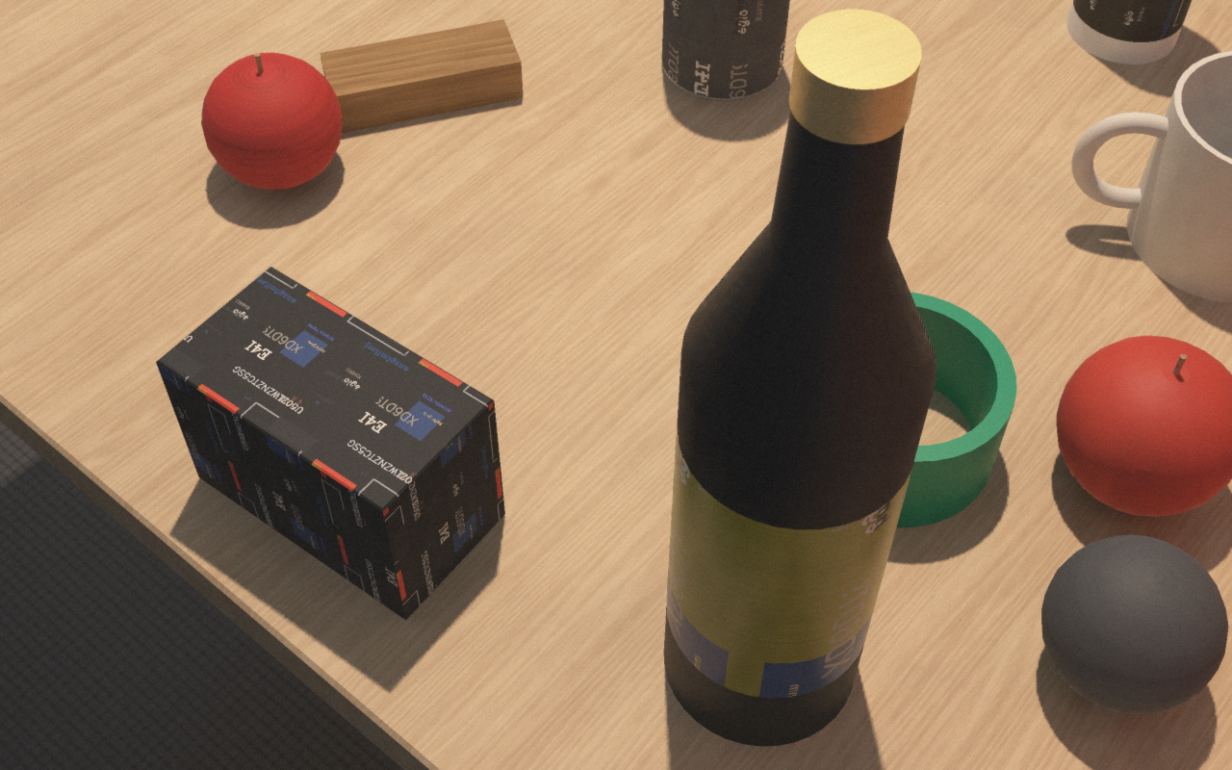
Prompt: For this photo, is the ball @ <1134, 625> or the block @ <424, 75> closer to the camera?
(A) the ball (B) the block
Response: A

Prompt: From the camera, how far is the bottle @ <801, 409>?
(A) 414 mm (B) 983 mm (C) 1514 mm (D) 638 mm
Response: A

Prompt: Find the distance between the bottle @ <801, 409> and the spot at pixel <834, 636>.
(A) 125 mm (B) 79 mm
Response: A

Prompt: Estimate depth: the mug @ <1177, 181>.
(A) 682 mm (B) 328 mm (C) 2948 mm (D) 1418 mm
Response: A

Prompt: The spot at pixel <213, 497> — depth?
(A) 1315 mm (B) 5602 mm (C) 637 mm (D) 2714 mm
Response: C

